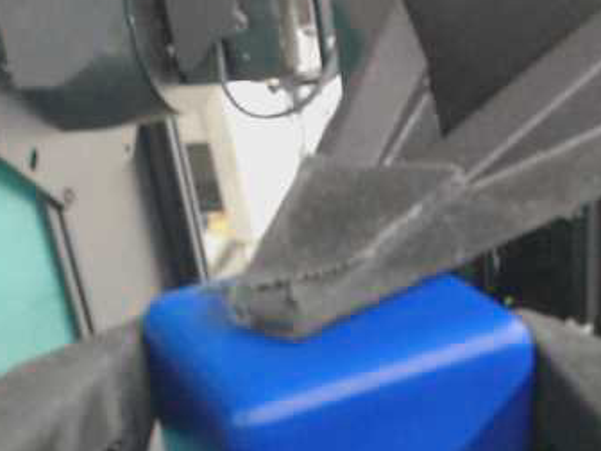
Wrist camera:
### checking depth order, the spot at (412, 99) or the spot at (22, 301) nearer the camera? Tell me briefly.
the spot at (412, 99)

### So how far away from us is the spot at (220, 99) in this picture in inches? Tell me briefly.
Maybe 38.2 inches.

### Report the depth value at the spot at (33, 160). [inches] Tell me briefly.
Maybe 23.4 inches.

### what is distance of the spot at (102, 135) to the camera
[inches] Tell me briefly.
I'd say 25.9 inches.

